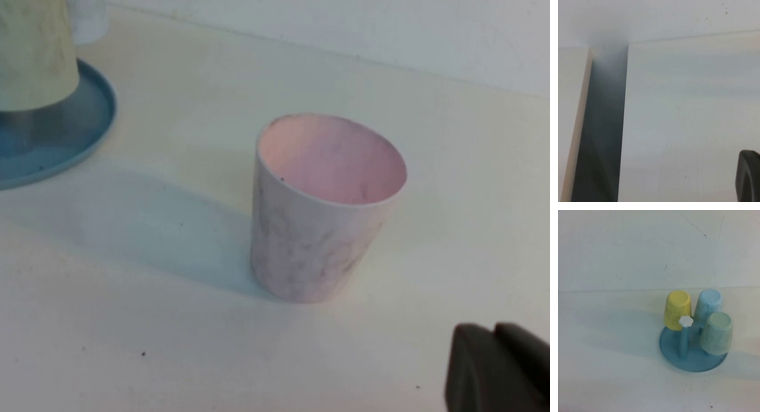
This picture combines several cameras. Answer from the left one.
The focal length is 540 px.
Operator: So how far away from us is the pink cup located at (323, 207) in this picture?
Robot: 22.0 centimetres
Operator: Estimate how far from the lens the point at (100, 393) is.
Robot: 23.2 centimetres
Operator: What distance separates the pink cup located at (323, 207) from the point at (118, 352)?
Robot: 11.7 centimetres
